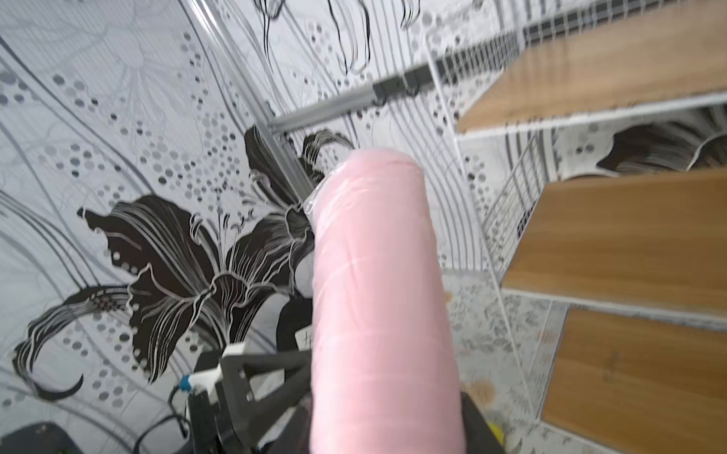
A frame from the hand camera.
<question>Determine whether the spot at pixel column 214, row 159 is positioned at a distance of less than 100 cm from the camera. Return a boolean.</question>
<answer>true</answer>
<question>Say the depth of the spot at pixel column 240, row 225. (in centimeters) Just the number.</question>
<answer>80.9</answer>
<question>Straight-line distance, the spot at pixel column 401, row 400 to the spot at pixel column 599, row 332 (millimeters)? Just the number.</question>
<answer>556</answer>
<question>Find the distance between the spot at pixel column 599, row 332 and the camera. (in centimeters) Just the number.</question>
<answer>49.0</answer>
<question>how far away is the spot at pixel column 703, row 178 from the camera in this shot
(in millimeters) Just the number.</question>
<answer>318</answer>
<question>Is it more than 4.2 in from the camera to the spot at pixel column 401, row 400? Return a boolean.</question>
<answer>false</answer>
